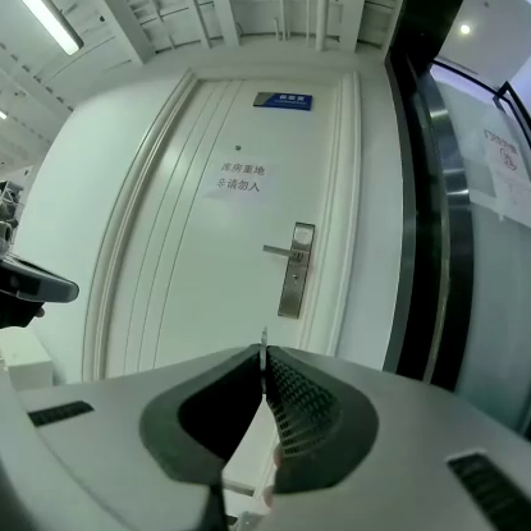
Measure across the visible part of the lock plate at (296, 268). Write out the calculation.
True size: about 34.0 cm
Edges: (288, 316), (305, 224)
Size in pixels = sqrt((305 - 288)^2 + (316 - 224)^2) = 94 px
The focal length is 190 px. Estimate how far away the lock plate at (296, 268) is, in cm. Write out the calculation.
Distance from the camera = focal length * true size / size in pixels = 190 * 34.0 / 94 = 68.7 cm
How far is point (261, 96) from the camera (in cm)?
90.5
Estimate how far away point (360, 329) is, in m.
0.590
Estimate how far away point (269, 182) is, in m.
0.770
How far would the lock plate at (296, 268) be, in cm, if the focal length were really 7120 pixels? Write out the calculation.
Distance from the camera = focal length * true size / size in pixels = 7120 * 34.0 / 94 = 2575.3 cm
